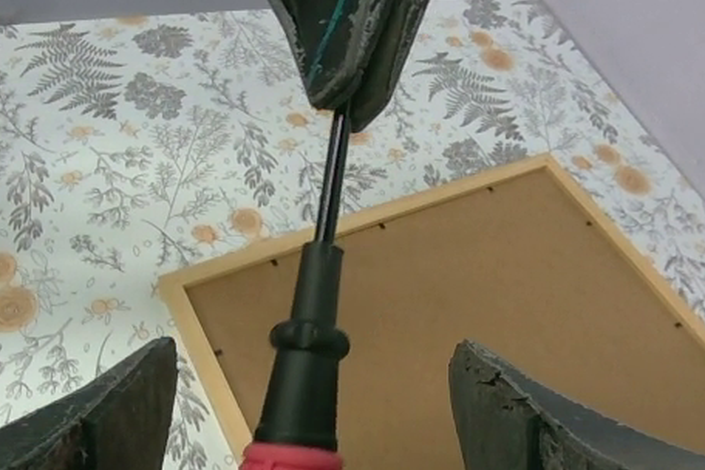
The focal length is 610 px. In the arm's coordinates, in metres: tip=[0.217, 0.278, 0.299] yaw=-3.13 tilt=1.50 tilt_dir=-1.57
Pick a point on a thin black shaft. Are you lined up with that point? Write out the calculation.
Thin black shaft: pixel (328, 215)
Where the gripper would land if it went straight down: (311, 355)
Error right in the picture: about -0.002 m
Error up in the picture: about 0.014 m
Picture right, in the arm's axes = (cos(yaw), sin(yaw)) = (cos(-3.13), sin(-3.13)) = (-1.000, -0.012)
Picture up, in the arm's axes = (-sin(yaw), cos(yaw)) = (0.012, -1.000)
Move = error right * picture right + error up * picture up = -0.002 * (-1.000, -0.012) + 0.014 * (0.012, -1.000) = (0.002, -0.014) m
Goal = tip + move = (0.217, 0.278) + (0.002, -0.014) = (0.219, 0.264) m
Distance to move = sqrt(0.002^2 + (-0.014)^2) = 0.014 m
Lined up (within 0.02 m)? 0.014 < 0.02, so yes
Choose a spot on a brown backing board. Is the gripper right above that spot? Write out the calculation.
Brown backing board: pixel (503, 257)
Where the gripper would land if it went straight down: (311, 355)
Error right in the picture: about 0.217 m
Error up in the picture: about 0.258 m
Picture right, in the arm's axes = (cos(yaw), sin(yaw)) = (cos(-3.13), sin(-3.13)) = (-1.000, -0.012)
Picture up, in the arm's axes = (-sin(yaw), cos(yaw)) = (0.012, -1.000)
Move = error right * picture right + error up * picture up = 0.217 * (-1.000, -0.012) + 0.258 * (0.012, -1.000) = (-0.214, -0.261) m
Goal = tip + move = (0.217, 0.278) + (-0.214, -0.261) = (0.003, 0.017) m
Distance to move = sqrt((-0.214)^2 + (-0.261)^2) = 0.338 m
Lined up (within 0.02 m)? 0.338 >= 0.02, so no
